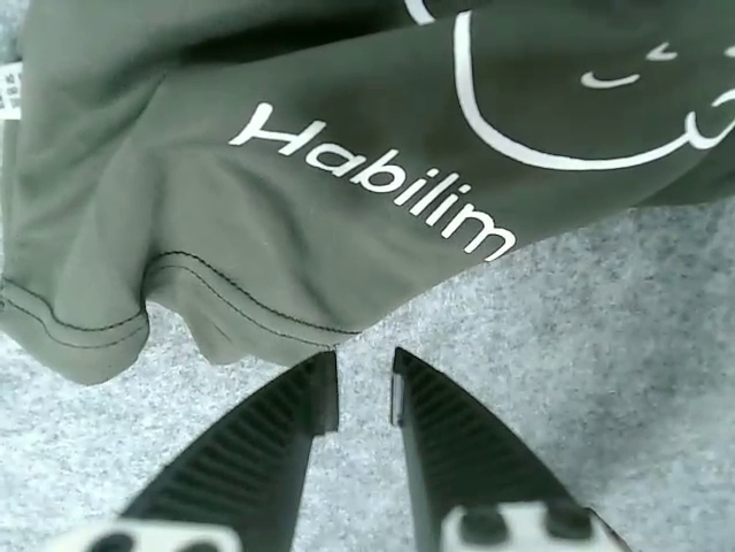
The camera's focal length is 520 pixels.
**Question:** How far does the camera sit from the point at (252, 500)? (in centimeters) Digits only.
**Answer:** 8.5

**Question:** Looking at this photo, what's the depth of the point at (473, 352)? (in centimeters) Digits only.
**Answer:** 20.0

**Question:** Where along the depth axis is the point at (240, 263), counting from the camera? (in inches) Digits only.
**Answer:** 6.2

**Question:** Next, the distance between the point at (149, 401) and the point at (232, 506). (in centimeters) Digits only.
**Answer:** 13.3

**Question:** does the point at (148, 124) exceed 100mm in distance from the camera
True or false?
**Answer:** True

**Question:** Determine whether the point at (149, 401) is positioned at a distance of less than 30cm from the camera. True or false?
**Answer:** True

